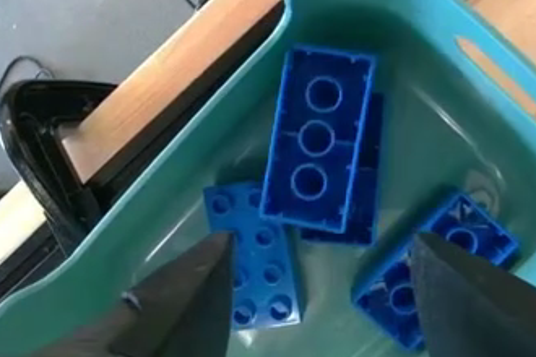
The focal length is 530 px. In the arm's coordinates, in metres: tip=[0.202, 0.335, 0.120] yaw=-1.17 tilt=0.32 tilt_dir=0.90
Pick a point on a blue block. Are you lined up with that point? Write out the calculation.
Blue block: pixel (325, 78)
Spot straight below the gripper: (348, 205)
Error right in the picture ≈ -0.008 m
Error up in the picture ≈ 0.045 m
Picture right, in the arm's axes = (cos(yaw), sin(yaw)) = (cos(-1.17), sin(-1.17)) = (0.390, -0.921)
Picture up, in the arm's axes = (-sin(yaw), cos(yaw)) = (0.921, 0.390)
Move = error right × picture right + error up × picture up = -0.008 × (0.390, -0.921) + 0.045 × (0.921, 0.390) = (0.038, 0.025) m
Target = tip + move = (0.202, 0.335) + (0.038, 0.025) = (0.240, 0.360) m
Length of the move = √(0.038² + 0.025²) = 0.045 m
Lined up (within 0.02 m)? 0.045 ≥ 0.02, so no
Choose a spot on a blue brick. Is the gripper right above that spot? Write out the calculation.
Blue brick: pixel (460, 221)
Spot straight below the gripper: (348, 205)
Error right in the picture ≈ 0.044 m
Error up in the picture ≈ -0.011 m
Picture right, in the arm's axes = (cos(yaw), sin(yaw)) = (cos(-1.17), sin(-1.17)) = (0.390, -0.921)
Picture up, in the arm's axes = (-sin(yaw), cos(yaw)) = (0.921, 0.390)
Move = error right × picture right + error up × picture up = 0.044 × (0.390, -0.921) + (-0.011) × (0.921, 0.390) = (0.007, -0.045) m
Target = tip + move = (0.202, 0.335) + (0.007, -0.045) = (0.209, 0.290) m
Length of the move = √(0.007² + (-0.045)²) = 0.046 m
Lined up (within 0.02 m)? 0.046 ≥ 0.02, so no
